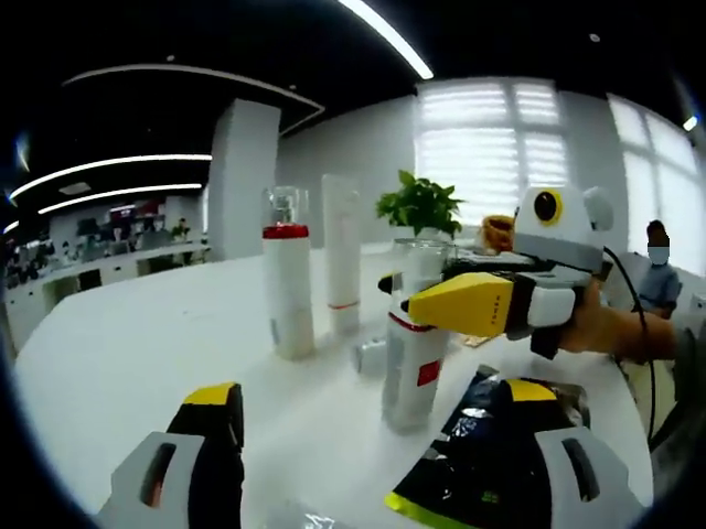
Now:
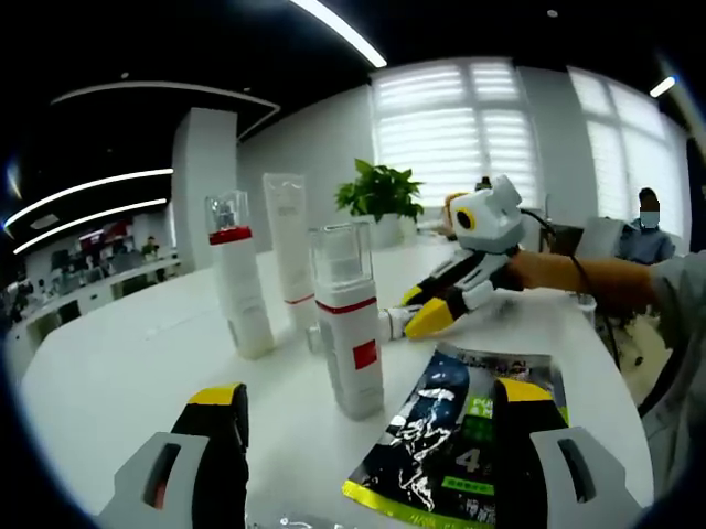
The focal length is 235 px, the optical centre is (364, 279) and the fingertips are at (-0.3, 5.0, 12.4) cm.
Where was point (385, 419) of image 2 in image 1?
[428, 435]
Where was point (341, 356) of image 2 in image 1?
[406, 373]
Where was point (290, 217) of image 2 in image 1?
[345, 222]
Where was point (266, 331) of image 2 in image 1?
[309, 334]
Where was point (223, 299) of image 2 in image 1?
[270, 295]
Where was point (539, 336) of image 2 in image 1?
[573, 369]
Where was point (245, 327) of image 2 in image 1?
[290, 328]
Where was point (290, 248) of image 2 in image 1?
[342, 253]
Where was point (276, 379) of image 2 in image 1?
[316, 385]
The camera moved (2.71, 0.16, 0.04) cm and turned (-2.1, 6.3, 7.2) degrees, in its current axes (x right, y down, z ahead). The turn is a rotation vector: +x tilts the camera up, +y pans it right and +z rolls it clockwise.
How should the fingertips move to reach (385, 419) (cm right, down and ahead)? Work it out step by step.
Same point in image 1: (428, 435)
Lens distortion: too large to triangulate
Estimated depth: about 13.5 cm
Right of the camera: about 1.4 cm
Down from the camera: about 9.3 cm
From the fingertips = (right, down, depth) - fingertips = (1.4, 9.3, 13.5) - (-0.3, 5.0, 12.4) = (1.7, 4.3, 1.1) cm
Between the fingers? no
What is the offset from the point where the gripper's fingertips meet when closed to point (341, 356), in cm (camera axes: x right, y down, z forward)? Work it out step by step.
Same point in image 1: (406, 373)
Lens distortion: too large to triangulate
Estimated depth: about 12.1 cm
Right of the camera: about -1.2 cm
Down from the camera: about 4.2 cm
From the fingertips = (right, down, depth) - fingertips = (-1.2, 4.2, 12.1) - (-0.3, 5.0, 12.4) = (-0.9, -0.8, -0.3) cm
Between the fingers? yes
